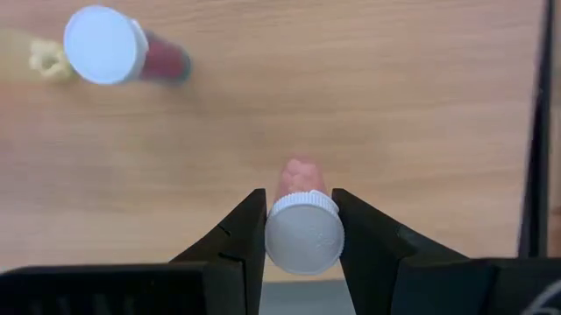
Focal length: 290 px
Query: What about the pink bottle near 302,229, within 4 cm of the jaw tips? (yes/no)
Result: yes
